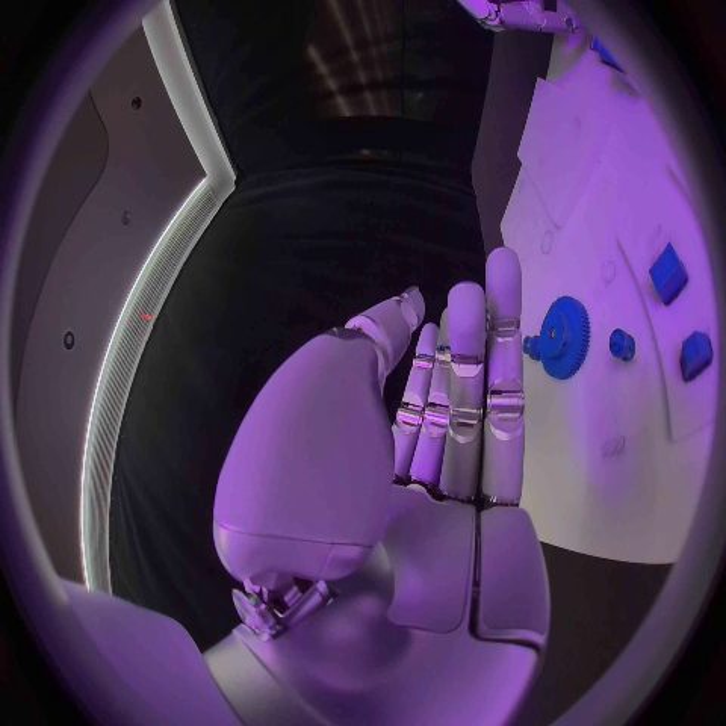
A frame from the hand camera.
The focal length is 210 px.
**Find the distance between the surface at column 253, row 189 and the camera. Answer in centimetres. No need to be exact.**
109 centimetres.

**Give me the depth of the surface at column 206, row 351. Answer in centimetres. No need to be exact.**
72 centimetres.

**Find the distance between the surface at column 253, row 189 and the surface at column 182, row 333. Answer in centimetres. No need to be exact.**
91 centimetres.

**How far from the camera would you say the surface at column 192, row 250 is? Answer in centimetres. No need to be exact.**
100 centimetres.

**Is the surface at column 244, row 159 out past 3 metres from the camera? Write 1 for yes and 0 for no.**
0

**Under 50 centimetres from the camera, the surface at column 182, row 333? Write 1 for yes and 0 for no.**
0

